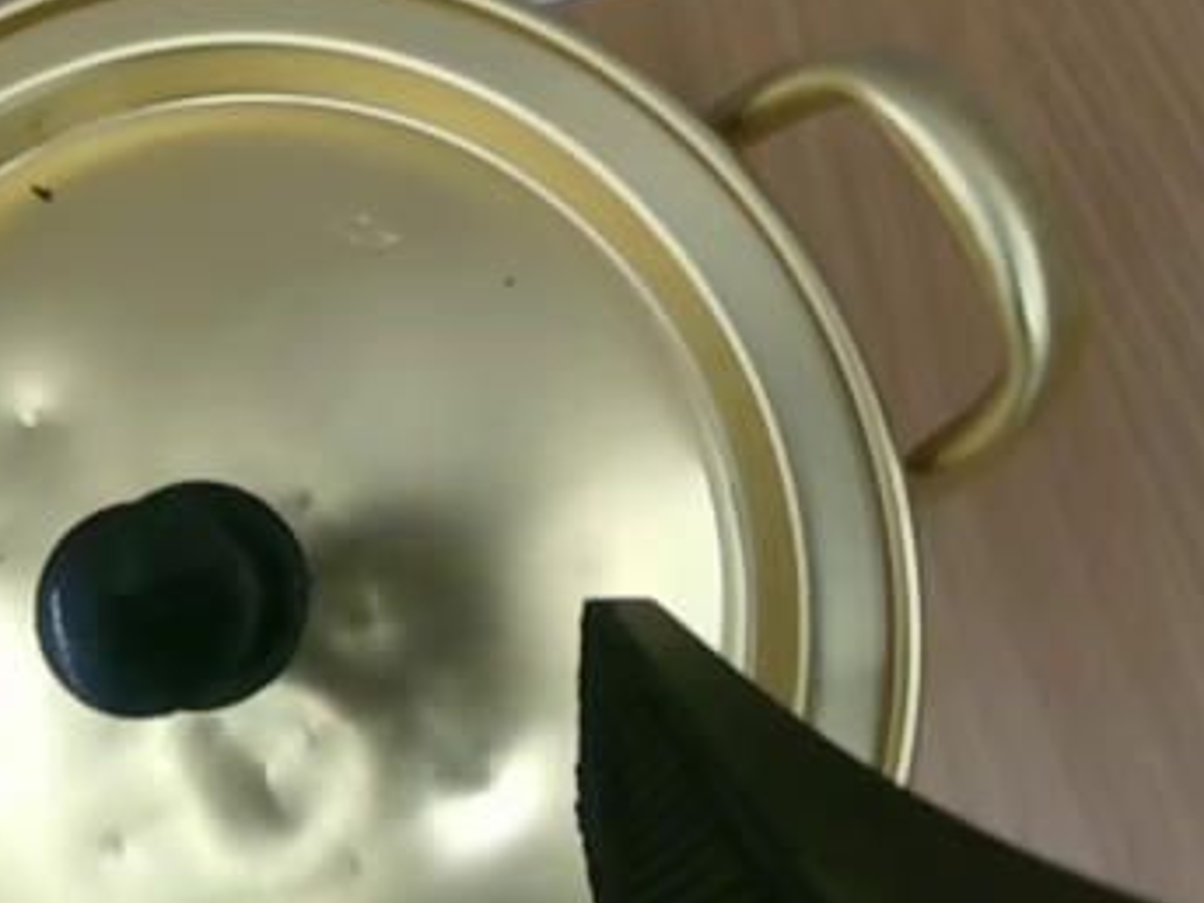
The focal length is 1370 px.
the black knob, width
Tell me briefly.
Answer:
Looks like 0.033 meters.
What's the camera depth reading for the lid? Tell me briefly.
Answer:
0.171 meters or so.
